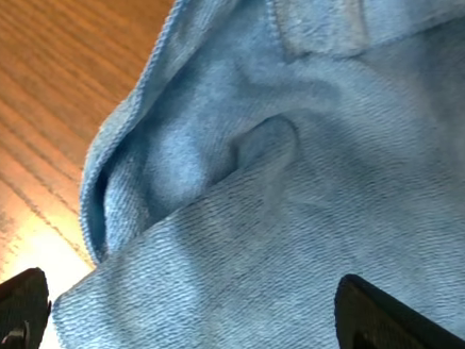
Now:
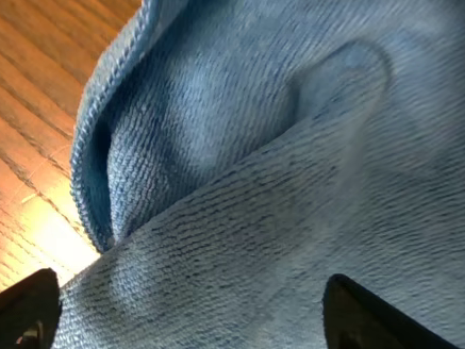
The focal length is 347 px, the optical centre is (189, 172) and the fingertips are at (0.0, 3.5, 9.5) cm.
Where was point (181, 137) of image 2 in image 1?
[157, 180]
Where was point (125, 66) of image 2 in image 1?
[122, 135]
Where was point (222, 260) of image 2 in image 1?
[185, 262]
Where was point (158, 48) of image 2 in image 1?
[142, 120]
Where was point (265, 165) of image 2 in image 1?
[212, 199]
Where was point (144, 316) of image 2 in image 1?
[132, 303]
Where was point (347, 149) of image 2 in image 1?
[268, 188]
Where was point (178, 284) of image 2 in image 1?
[155, 280]
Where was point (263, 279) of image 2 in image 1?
[213, 276]
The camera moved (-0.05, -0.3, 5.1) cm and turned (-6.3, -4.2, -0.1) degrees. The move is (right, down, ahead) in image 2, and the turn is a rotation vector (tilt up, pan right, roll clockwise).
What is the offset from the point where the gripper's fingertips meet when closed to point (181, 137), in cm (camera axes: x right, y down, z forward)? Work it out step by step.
Match in image 1: (157, 180)
Lens distortion: small
Corrected for the turn = (157, 180) rotated by (6.3, 4.2, 0.1) degrees = (183, 142)
Shift in y = 142 - 137 = 5 px, too small to triangulate
Depth by eye ~ 12.2 cm
Right of the camera = (x - centre x) * depth / focal length = (181 - 189) * 12.2 / 347 = -0.3 cm
Down from the camera = (y - centre y) * depth / focal length = (137 - 172) * 12.2 / 347 = -1.2 cm
Offset = (right, down, depth) - fingertips = (-0.3, -1.2, 12.2) - (0.0, 3.5, 9.5) = (-0.3, -4.7, 2.7) cm
Between the fingers? no
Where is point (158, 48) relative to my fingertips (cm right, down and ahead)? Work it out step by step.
Match in image 1: (142, 120)
Lens distortion: small
Corrected for the turn = (142, 120) rotated by (6.3, 4.2, 0.1) degrees = (167, 81)
Shift in y = 81 - 48 = 33 px
Pixels from centre = 81 - 172 = -91 px
Depth = (focal length * move down - pixels from centre * move ahead) / shift = (347 * (-0.3) - (-91) * 5.1) / 33 = (-104.1 - (-464.1)) / 33 = 360 / 33 = 10.9 cm
Right of the camera = (x - centre x) * depth / focal length = (158 - 189) * 10.9 / 347 = -1.0 cm
Down from the camera = (y - centre y) * depth / focal length = (48 - 172) * 10.9 / 347 = -3.9 cm
Offset = (right, down, depth) - fingertips = (-1.0, -3.9, 10.9) - (0.0, 3.5, 9.5) = (-1.0, -7.4, 1.4) cm
Between the fingers? no
